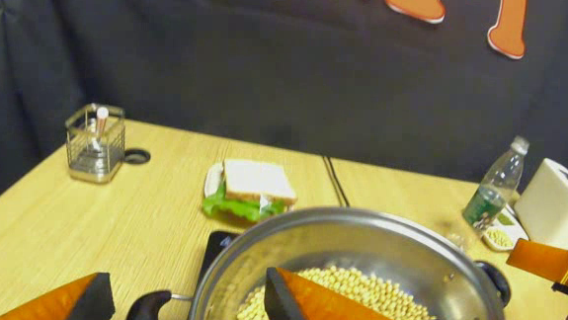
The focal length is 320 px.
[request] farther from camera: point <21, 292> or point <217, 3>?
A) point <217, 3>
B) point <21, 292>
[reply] A)
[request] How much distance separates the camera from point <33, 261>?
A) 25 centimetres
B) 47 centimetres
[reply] A)
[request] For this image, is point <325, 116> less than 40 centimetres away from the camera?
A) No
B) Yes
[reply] A)
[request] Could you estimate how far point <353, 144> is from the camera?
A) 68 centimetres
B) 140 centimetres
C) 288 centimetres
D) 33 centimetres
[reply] A)
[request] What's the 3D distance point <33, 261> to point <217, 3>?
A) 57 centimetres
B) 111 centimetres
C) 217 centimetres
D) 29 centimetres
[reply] A)
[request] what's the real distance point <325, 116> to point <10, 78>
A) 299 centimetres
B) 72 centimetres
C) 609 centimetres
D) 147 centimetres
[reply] B)
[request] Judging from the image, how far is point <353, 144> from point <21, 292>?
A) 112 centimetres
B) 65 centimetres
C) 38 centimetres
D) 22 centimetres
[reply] B)
